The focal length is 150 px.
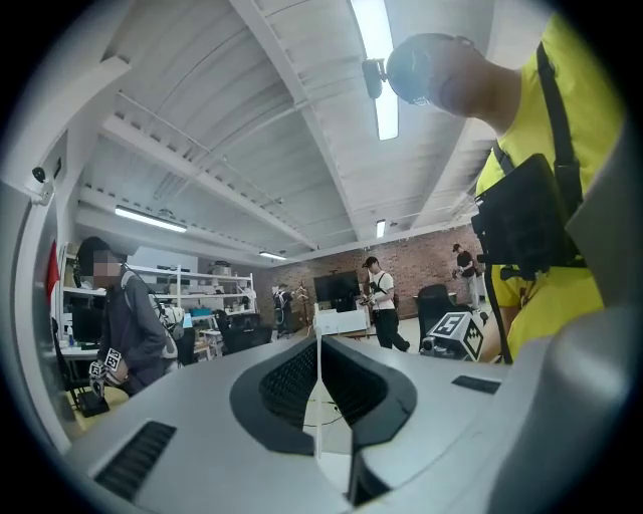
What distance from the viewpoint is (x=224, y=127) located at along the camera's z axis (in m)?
1.125

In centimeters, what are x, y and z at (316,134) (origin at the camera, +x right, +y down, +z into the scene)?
(-5.4, -120.0, 125.1)

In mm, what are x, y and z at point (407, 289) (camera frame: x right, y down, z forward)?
(2579, 1005, 4237)

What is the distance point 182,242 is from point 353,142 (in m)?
3.938

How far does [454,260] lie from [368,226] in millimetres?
3029

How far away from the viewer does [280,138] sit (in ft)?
4.650

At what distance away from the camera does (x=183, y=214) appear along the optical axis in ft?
7.403

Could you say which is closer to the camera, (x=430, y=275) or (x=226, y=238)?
(x=226, y=238)

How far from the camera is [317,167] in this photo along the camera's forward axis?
1.955 m

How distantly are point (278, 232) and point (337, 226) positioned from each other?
1.556 m

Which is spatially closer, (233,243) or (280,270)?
(233,243)

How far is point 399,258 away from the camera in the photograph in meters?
4.479

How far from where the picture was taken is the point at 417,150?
5.570ft

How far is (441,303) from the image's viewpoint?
948 mm

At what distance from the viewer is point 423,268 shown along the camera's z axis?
419.4 cm

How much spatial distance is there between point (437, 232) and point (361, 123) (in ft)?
14.530

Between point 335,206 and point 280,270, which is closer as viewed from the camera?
point 335,206

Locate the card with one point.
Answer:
[318, 403]
